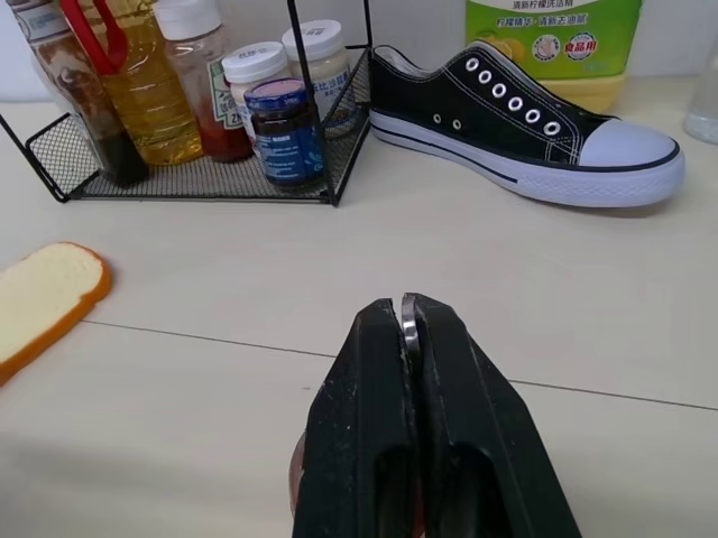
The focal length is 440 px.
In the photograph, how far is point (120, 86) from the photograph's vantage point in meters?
0.412

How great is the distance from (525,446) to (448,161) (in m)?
0.365

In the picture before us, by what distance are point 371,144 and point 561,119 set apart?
184 millimetres

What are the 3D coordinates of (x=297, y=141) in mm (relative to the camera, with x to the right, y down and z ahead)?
(-45, -107, 364)

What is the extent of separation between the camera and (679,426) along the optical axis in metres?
0.204

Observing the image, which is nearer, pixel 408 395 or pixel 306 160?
pixel 408 395

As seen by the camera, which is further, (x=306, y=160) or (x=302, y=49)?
(x=306, y=160)

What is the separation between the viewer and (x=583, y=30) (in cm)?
36.2

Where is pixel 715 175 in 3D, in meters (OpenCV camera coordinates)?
(0.275, -0.074, 0.332)

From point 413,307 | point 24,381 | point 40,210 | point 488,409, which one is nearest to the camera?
point 488,409

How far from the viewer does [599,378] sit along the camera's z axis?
0.227 m

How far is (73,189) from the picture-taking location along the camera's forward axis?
1.501ft

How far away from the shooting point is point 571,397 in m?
0.223

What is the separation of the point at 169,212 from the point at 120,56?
0.485 ft

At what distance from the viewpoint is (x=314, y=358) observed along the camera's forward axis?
26.5 centimetres

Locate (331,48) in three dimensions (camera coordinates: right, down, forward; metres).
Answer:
(-0.019, -0.199, 0.391)

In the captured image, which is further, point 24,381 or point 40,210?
point 40,210

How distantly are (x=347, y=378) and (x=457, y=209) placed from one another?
294 millimetres

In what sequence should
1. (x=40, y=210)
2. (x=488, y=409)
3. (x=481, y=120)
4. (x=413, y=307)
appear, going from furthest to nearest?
(x=40, y=210)
(x=481, y=120)
(x=413, y=307)
(x=488, y=409)

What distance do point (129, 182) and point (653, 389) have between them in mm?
467

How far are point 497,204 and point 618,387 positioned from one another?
6.55 inches

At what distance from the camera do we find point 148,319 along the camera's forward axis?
31.0 centimetres

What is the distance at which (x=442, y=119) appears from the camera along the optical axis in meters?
0.377
